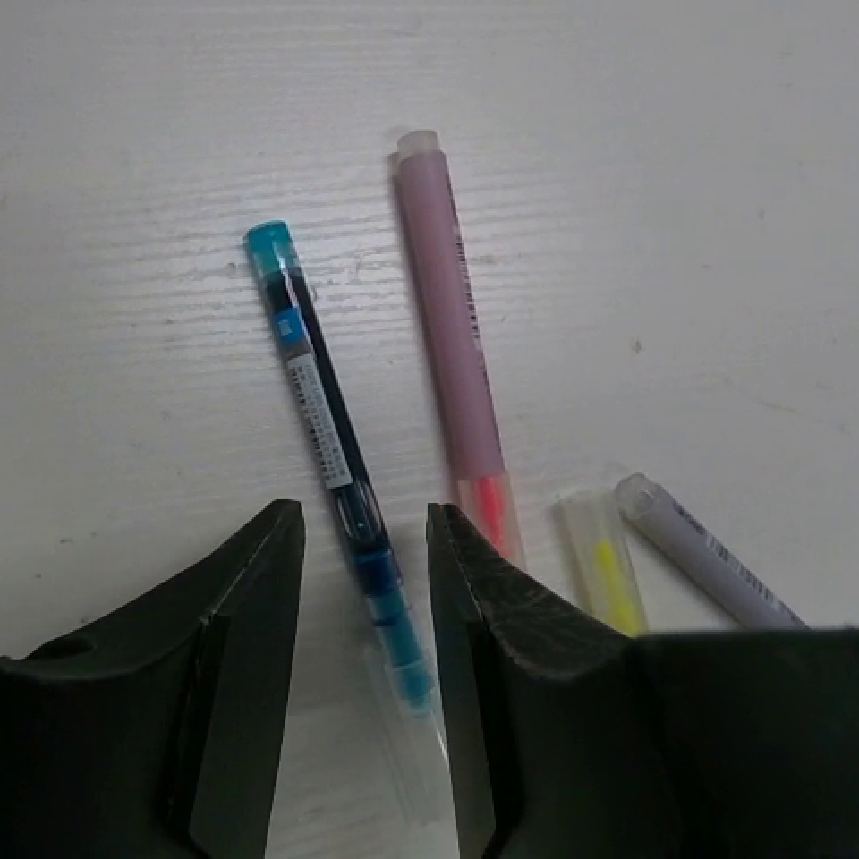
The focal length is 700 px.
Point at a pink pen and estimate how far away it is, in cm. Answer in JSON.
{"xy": [423, 165], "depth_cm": 16.1}
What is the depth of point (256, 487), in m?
0.16
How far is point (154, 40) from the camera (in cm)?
15.5
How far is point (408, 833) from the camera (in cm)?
16.3
